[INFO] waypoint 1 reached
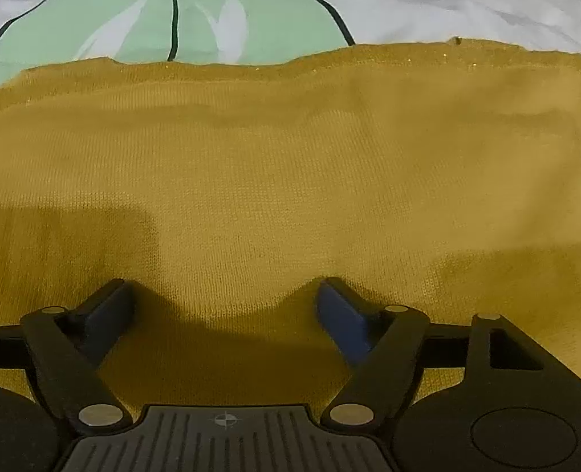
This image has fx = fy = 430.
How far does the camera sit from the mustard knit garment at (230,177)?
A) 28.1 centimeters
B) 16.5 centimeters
B

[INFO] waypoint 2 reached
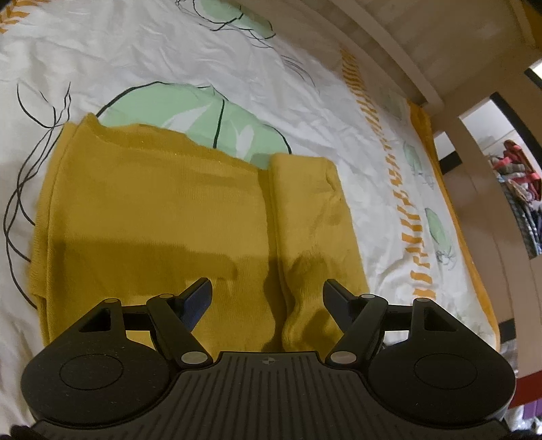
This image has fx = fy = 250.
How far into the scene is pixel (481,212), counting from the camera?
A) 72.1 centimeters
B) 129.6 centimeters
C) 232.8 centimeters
A

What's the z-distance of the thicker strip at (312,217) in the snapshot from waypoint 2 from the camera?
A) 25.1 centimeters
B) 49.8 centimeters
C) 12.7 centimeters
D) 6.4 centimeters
A

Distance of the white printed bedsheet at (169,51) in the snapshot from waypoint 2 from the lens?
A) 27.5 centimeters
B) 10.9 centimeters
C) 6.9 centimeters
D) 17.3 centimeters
A

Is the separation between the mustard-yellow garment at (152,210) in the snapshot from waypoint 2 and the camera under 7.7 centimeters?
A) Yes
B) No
B

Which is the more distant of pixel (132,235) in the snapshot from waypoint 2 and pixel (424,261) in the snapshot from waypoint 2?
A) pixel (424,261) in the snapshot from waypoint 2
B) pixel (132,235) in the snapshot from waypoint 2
A

